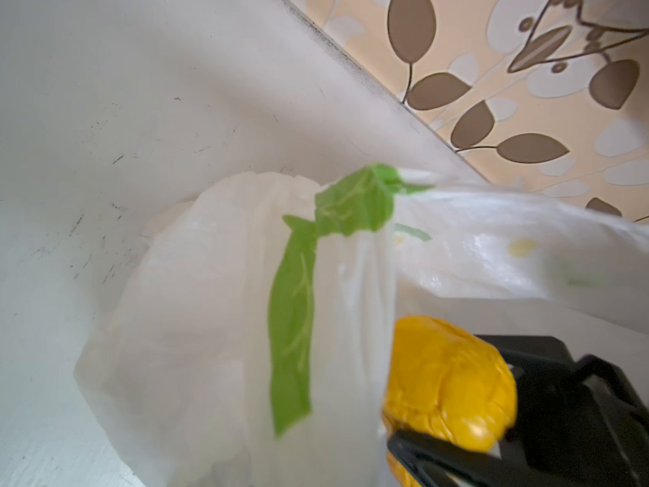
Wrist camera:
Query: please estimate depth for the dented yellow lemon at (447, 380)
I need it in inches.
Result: approx. 4.5 in
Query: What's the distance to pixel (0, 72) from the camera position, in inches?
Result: approx. 8.4 in
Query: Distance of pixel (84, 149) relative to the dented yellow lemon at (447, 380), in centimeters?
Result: approx. 32.4 cm
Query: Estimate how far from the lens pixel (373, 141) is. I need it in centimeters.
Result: approx. 44.5 cm
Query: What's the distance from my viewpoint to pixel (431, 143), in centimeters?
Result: approx. 52.5 cm
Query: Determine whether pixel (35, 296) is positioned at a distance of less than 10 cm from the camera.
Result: no
